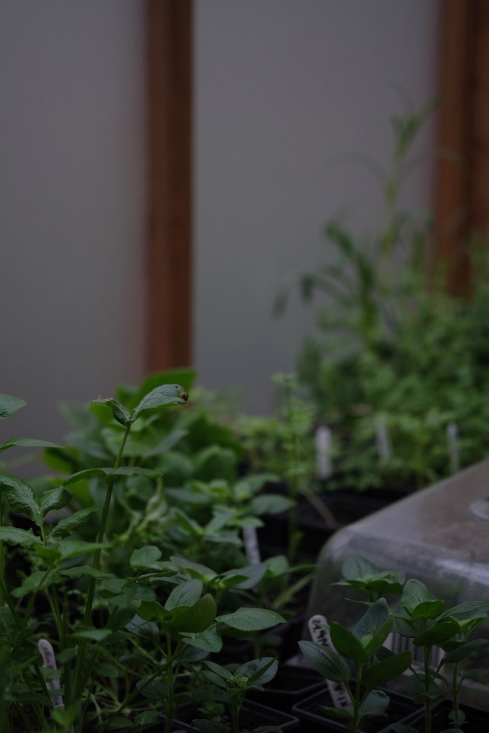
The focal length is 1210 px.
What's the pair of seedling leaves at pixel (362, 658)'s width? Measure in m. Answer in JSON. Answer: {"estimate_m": 0.088}
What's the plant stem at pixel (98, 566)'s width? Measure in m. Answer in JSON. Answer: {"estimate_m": 0.003}
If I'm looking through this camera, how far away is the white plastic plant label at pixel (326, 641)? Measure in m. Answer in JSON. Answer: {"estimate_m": 1.060}
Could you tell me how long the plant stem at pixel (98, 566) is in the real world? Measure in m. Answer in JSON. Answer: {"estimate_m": 0.205}
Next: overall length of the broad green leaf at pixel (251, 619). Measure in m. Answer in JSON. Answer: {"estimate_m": 0.052}
